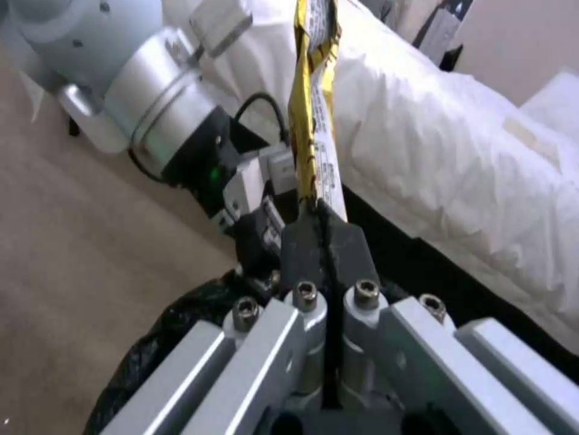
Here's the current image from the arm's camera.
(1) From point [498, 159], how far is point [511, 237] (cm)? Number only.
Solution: 13.4
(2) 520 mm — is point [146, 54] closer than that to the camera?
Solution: Yes.
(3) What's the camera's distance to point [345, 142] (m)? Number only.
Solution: 0.636
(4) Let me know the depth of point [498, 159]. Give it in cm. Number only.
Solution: 62.2
